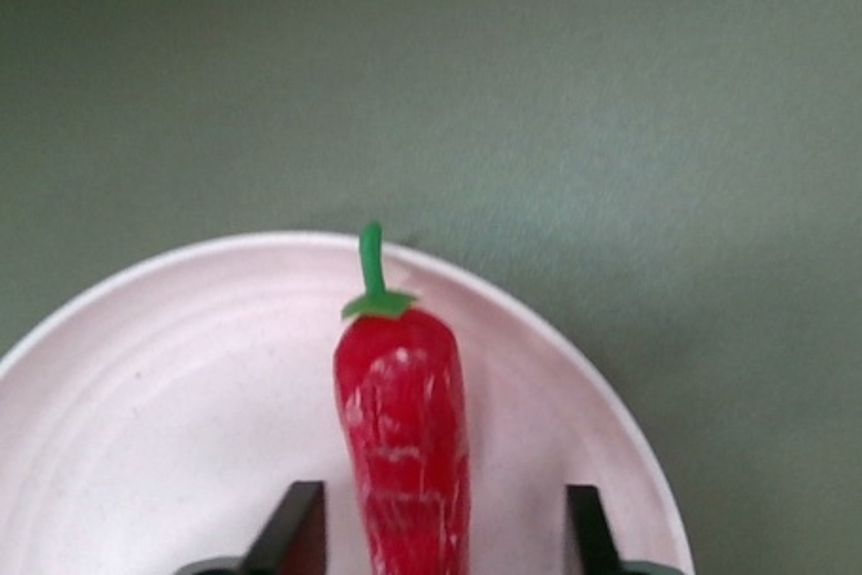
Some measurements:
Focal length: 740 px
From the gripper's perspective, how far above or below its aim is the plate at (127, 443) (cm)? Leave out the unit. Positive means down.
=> -0.3
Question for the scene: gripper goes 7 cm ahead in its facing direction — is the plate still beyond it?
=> No
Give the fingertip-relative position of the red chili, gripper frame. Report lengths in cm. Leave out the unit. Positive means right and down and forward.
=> (-0.9, -0.7, +0.3)
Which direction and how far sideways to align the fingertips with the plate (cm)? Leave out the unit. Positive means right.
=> -9.0
